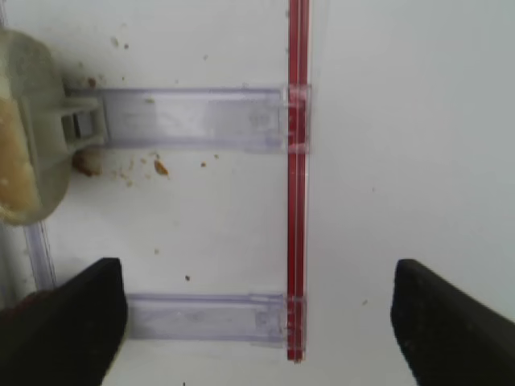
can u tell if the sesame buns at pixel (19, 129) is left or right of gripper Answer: left
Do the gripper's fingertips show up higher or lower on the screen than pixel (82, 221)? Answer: Lower.
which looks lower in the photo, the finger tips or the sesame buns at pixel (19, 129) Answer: The finger tips.
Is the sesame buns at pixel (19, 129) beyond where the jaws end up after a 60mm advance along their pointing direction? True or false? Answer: False.
